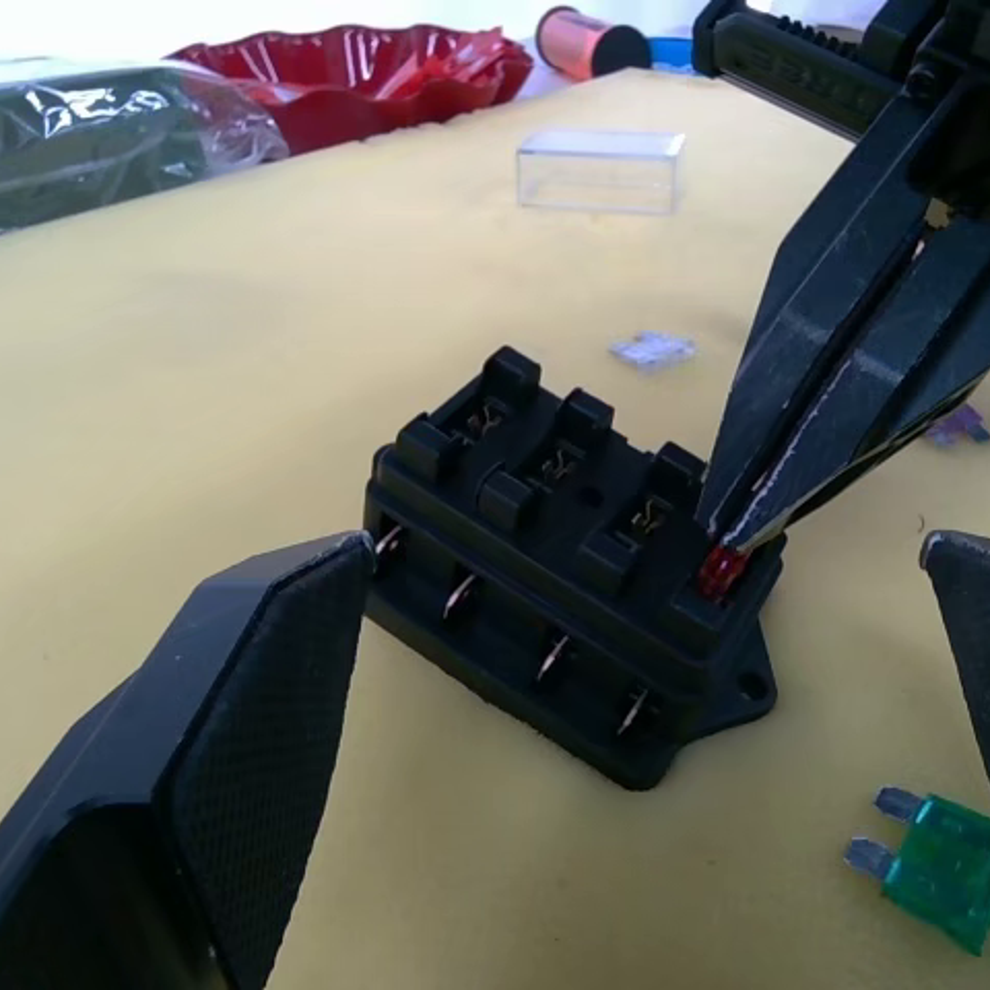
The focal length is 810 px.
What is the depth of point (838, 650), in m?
0.142
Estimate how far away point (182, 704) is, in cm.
6.1
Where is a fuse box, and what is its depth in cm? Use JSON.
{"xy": [559, 590], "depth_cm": 12.7}
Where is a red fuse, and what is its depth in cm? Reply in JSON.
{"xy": [718, 570], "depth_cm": 12.0}
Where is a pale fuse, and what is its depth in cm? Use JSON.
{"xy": [650, 351], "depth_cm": 23.8}
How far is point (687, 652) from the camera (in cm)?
11.9
